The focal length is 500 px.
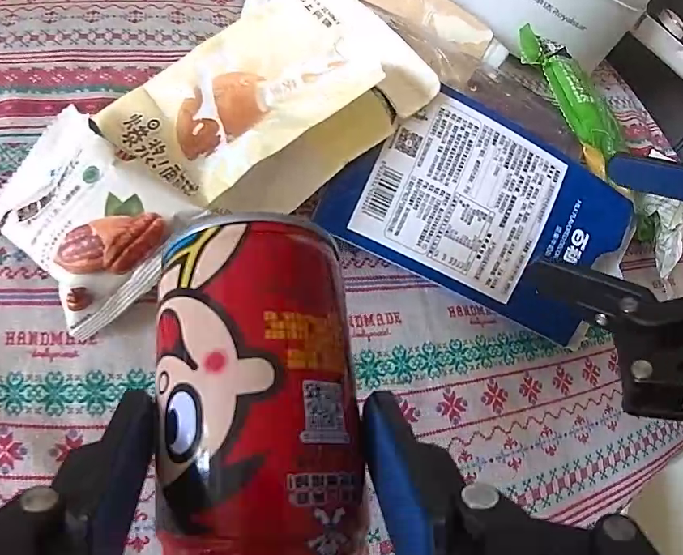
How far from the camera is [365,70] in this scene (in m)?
0.193

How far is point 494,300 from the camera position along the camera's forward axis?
0.800ft

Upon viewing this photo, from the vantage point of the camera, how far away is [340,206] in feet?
0.745

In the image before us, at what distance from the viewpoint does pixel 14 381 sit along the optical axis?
0.162m

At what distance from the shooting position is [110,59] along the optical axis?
25.6 centimetres

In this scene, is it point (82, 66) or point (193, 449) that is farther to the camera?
point (82, 66)

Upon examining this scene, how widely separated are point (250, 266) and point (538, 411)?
20.7 cm

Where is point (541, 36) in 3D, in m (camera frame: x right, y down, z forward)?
(0.178, -0.201, 0.366)

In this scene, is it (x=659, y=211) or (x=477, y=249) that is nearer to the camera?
(x=477, y=249)

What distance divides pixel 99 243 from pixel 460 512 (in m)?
0.146

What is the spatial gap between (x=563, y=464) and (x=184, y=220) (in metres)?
0.229

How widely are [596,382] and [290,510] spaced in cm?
25.3

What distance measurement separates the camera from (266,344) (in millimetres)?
102

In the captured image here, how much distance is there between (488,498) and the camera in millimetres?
79

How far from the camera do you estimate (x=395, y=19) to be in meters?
0.320

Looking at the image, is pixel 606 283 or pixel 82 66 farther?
pixel 82 66

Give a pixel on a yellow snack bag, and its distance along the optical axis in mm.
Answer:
(270,108), 206 mm

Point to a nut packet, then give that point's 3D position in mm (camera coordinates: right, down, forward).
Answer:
(80, 231), at (-93, -17, 161)

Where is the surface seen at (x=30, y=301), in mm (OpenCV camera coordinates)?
(-129, 10, 179)

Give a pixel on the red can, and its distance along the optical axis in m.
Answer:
(258,410), 0.096 m
